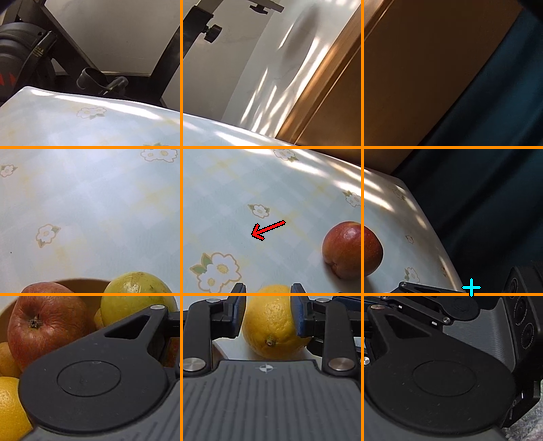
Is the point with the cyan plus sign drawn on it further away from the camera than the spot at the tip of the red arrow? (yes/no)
yes
